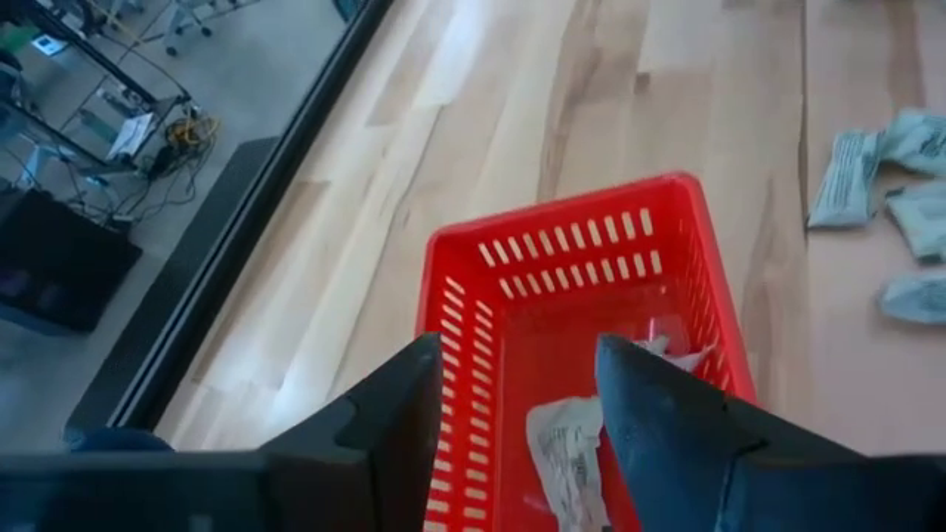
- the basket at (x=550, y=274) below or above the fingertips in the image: above
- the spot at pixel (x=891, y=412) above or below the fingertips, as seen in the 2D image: below
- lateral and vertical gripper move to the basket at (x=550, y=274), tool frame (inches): 0.9 to the right / 0.8 down
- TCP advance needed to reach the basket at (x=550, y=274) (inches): 4.3
